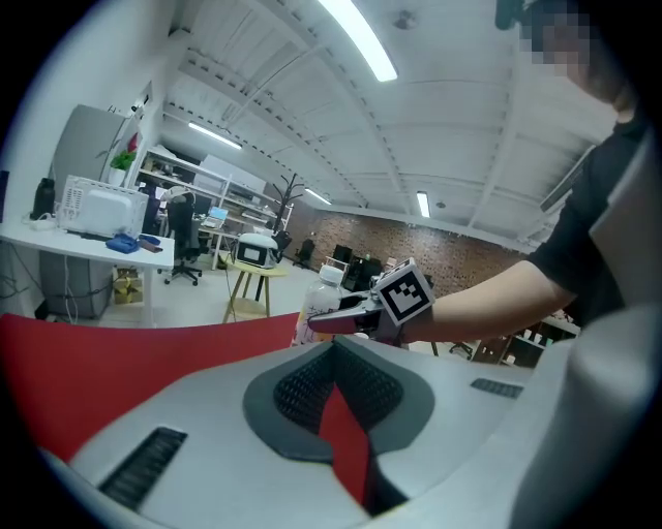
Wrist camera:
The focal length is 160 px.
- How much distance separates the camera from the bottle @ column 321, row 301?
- The bottle @ column 321, row 301 sits about 251 mm away.
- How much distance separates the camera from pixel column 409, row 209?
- Pixel column 409, row 209 sits about 3905 mm away.
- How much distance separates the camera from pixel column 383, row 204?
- Pixel column 383, row 204 sits about 4414 mm away.
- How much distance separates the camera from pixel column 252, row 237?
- Pixel column 252, row 237 sits about 1138 mm away.
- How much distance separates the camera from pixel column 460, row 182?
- Pixel column 460, row 182 sits about 2124 mm away.
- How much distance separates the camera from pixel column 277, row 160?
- Pixel column 277, row 160 sits about 3612 mm away.
